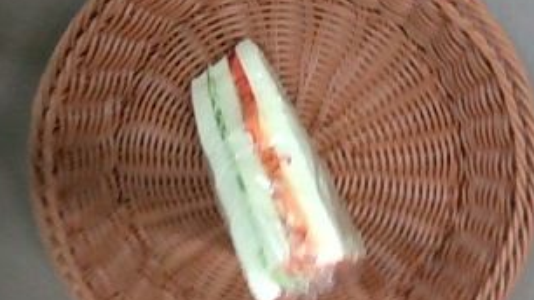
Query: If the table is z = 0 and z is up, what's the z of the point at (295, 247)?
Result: 4.6 in.
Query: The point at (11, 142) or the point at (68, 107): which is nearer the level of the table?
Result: The point at (11, 142).
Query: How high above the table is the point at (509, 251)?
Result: 2.2 in.
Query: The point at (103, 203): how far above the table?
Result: 0.7 in.
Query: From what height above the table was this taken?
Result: 16.8 in.
